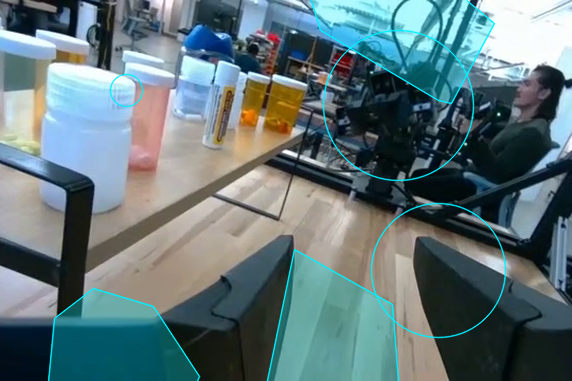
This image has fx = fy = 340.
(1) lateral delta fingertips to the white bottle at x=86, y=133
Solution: Left 0.109m.
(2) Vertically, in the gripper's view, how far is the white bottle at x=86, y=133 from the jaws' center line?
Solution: Up 0.031m.
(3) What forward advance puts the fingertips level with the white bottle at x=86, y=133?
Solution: 0.041m.
